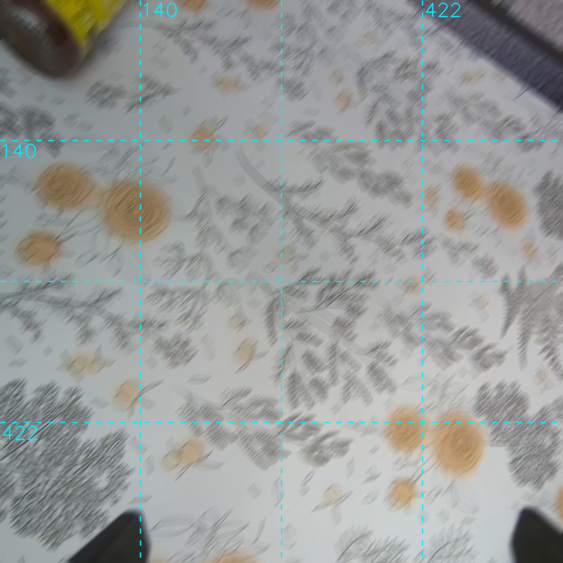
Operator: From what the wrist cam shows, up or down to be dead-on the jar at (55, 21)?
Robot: up
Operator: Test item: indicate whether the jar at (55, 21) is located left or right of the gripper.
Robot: left
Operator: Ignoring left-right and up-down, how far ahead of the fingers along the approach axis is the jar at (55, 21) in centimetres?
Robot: 18.8
